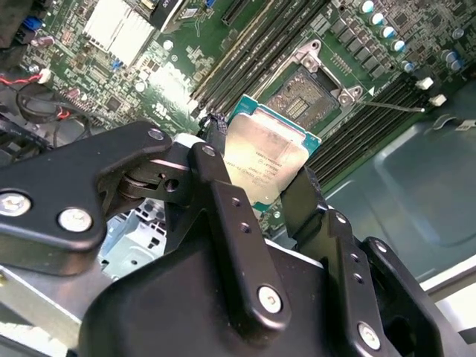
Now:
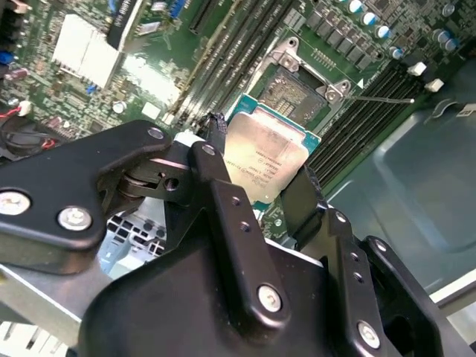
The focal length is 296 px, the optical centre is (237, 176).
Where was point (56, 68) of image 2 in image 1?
[84, 41]
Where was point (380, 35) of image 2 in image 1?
[396, 48]
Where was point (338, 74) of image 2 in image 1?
[352, 80]
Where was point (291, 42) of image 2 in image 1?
[314, 44]
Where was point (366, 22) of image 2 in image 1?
[385, 35]
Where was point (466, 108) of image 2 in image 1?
[465, 123]
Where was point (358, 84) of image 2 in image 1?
[369, 91]
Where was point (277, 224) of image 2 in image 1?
[276, 216]
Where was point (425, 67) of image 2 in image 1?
[432, 82]
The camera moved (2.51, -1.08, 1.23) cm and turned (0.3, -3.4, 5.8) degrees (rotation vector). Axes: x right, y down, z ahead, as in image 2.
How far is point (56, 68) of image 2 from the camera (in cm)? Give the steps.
Same point in image 1: (84, 41)
Lens distortion: small
Without the rotation = (84, 41) rotated by (-0.3, 3.4, -5.8) degrees = (94, 62)
Shift in x = 94 - 56 = 38 px
Pixels from centre = 94 - 237 = -143 px
Depth = (focal length × move right - pixels from centre × move ahead) / shift = (296 × 2.51 - (-143) × 1.23) / 38 = (742.96 - (-175.89)) / 38 = 918.85 / 38 = 24.2 cm
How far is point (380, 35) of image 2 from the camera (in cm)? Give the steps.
Same point in image 1: (396, 48)
Lens distortion: small
Without the rotation = (396, 48) rotated by (-0.3, 3.4, -5.8) degrees = (405, 29)
Shift in x = 405 - 380 = 25 px
Pixels from centre = 405 - 237 = 168 px
Depth = (focal length × move right - pixels from centre × move ahead) / shift = (296 × 2.51 - 168 × 1.23) / 25 = (742.96 - 206.64) / 25 = 536.32 / 25 = 21.5 cm
